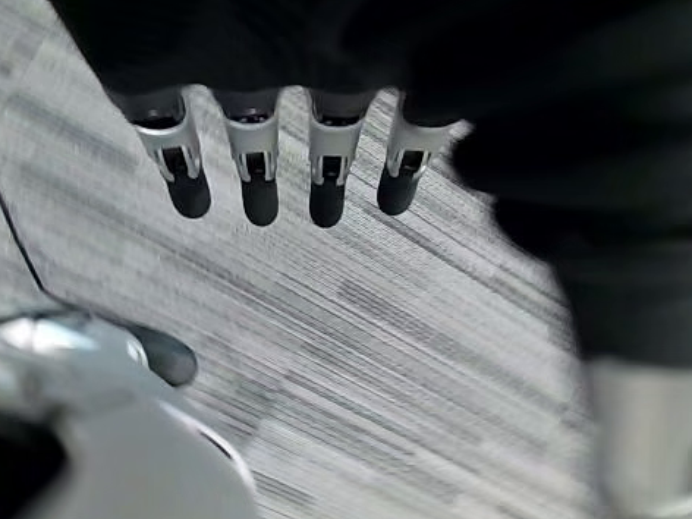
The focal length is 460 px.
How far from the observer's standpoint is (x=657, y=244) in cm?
7.4

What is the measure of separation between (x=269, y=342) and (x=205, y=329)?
86 mm

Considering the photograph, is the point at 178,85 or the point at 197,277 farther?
the point at 197,277

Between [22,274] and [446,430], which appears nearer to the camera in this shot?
[22,274]

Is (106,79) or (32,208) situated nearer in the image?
(106,79)

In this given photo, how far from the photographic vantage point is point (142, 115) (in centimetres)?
12.2

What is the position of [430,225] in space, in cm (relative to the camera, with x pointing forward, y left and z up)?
(67.1, -11.9, 4.7)

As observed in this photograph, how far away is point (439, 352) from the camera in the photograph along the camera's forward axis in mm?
689

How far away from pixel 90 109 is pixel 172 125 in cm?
52.7

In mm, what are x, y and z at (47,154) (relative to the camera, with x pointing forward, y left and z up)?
(555, 357, 124)

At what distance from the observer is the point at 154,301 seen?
1.912ft

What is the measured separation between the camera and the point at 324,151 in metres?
0.168

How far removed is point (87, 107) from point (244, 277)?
272mm

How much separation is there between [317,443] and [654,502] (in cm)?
58.3

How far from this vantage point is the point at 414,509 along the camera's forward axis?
0.693 meters

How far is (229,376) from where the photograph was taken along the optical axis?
23.89 inches

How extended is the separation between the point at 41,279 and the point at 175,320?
0.535 ft

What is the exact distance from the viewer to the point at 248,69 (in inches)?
3.03

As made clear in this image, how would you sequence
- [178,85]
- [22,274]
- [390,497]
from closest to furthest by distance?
[178,85] < [22,274] < [390,497]

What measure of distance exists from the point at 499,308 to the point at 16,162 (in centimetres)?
67.2

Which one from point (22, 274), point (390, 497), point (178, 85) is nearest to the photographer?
point (178, 85)

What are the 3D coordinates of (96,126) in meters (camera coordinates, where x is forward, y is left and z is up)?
(0.568, 0.303, 0.159)

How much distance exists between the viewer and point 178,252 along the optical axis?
1.926 ft
